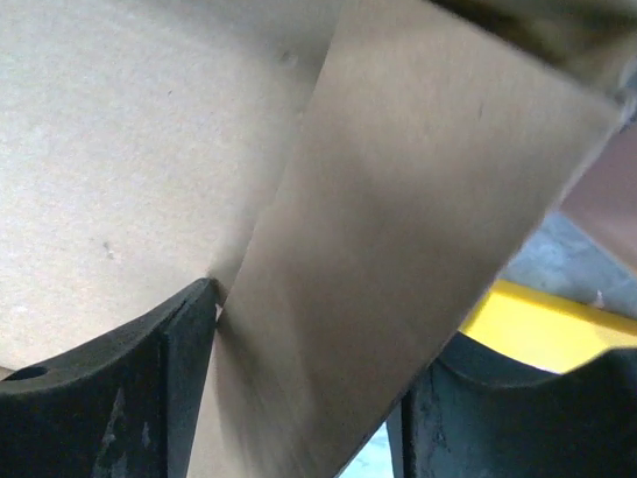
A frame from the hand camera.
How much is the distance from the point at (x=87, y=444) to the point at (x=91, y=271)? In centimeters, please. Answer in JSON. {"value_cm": 13.3}
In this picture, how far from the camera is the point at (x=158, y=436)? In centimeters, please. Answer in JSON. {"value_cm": 9.0}
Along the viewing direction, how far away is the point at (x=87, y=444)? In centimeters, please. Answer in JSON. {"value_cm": 5.8}
